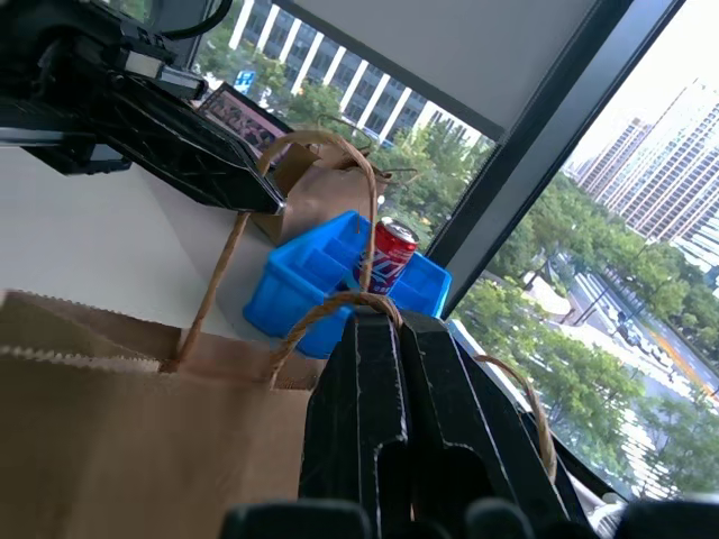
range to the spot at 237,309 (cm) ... 49.7
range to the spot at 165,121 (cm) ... 15.2
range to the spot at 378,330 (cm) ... 7.9
